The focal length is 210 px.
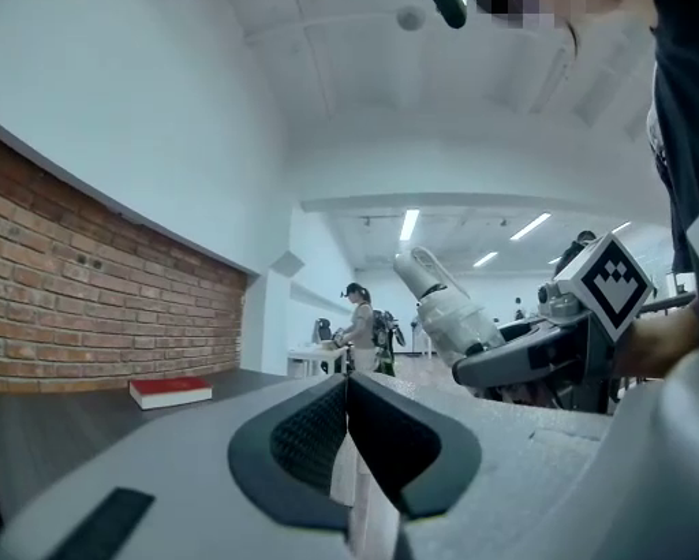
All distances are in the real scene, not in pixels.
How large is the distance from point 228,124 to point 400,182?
1.43 meters

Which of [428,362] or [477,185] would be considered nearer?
[477,185]

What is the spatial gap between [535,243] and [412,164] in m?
4.99

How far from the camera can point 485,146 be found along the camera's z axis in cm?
163.6

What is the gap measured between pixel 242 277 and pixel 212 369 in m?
0.72

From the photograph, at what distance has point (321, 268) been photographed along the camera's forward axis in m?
3.24

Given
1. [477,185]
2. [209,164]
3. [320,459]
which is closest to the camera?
[320,459]

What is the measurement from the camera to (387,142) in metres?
1.79

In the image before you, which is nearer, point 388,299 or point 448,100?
point 448,100

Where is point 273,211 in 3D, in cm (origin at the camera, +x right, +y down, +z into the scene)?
(-65.9, -59.6, 166.4)

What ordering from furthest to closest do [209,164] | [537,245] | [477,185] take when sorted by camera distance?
[537,245]
[477,185]
[209,164]

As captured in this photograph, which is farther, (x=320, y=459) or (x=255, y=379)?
(x=255, y=379)

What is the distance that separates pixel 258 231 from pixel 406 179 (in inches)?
52.84

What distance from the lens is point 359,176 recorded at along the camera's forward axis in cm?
175.3

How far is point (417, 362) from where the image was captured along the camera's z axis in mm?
5207

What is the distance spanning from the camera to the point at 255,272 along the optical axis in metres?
1.50

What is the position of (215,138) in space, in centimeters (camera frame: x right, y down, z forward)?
(-81.1, -84.2, 94.6)

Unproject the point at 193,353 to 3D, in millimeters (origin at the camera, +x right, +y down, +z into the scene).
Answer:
(-906, 437, 1001)

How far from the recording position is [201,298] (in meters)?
1.10

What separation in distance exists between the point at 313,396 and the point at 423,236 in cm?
508.4

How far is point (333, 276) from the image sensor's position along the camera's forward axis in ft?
13.12

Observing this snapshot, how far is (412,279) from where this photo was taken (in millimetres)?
246

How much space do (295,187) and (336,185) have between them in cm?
40.4
